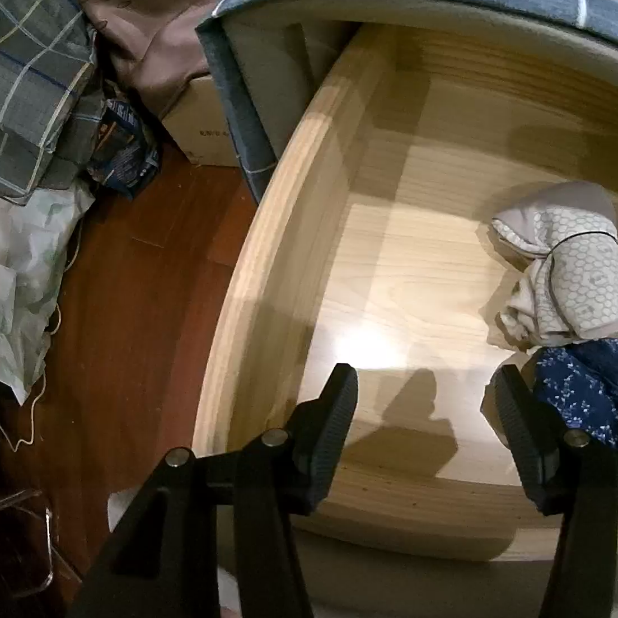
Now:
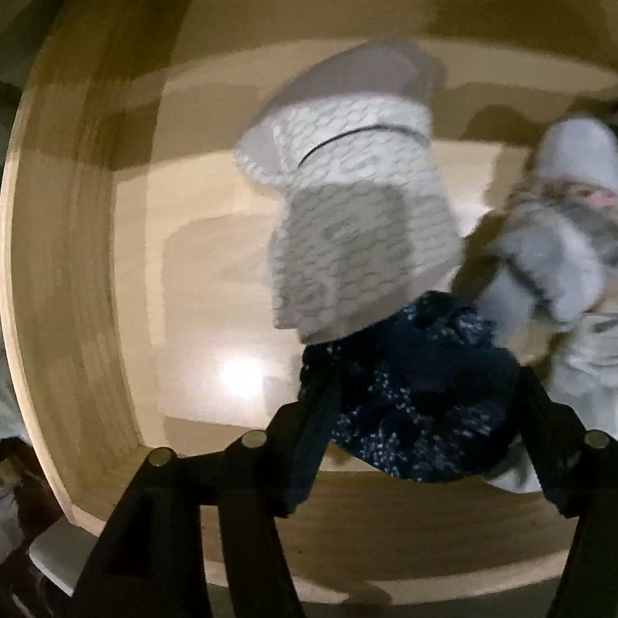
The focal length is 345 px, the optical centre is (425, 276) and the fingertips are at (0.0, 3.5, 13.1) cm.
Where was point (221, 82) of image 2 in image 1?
[461, 165]
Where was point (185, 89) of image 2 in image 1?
[429, 157]
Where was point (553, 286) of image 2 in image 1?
out of view
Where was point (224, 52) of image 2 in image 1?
[463, 145]
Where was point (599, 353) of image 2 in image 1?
out of view
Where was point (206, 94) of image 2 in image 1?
[449, 169]
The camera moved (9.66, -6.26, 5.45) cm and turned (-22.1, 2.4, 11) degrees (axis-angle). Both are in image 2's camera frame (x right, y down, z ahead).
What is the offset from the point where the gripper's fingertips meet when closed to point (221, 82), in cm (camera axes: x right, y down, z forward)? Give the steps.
In image 1: (461, 165)
Lens distortion: too large to triangulate
Estimated depth ≈ 13.1 cm
Right of the camera ≈ -10.3 cm
Down from the camera ≈ -9.8 cm
Offset = (right, down, depth) - fingertips = (-10.3, -9.8, 13.1) - (0.0, 3.5, 13.1) = (-10.3, -13.3, 0.0) cm
Is that point where the fingertips would close? no
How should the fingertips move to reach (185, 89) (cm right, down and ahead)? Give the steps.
In image 1: (429, 157)
Lens distortion: too large to triangulate
Estimated depth ≈ 12.8 cm
Right of the camera ≈ -12.6 cm
Down from the camera ≈ -9.9 cm
Offset = (right, down, depth) - fingertips = (-12.6, -9.9, 12.8) - (0.0, 3.5, 13.1) = (-12.6, -13.4, -0.3) cm
Is that point where the fingertips would close? no
